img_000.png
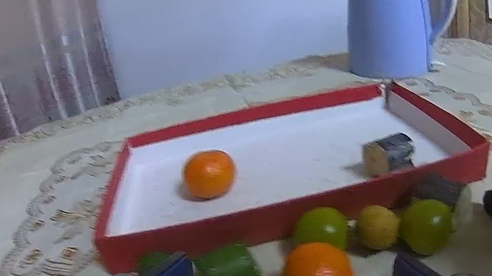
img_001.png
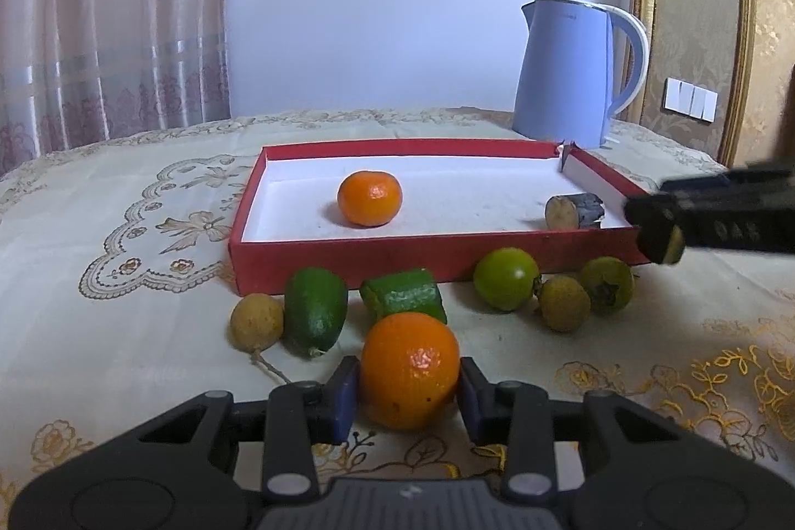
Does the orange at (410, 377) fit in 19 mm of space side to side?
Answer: Nope
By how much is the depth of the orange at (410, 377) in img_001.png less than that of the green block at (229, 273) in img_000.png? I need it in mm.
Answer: 69
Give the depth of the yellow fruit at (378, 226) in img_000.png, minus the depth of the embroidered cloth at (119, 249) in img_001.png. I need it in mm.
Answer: -38
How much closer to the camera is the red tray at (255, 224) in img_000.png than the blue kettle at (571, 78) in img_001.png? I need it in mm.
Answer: 288
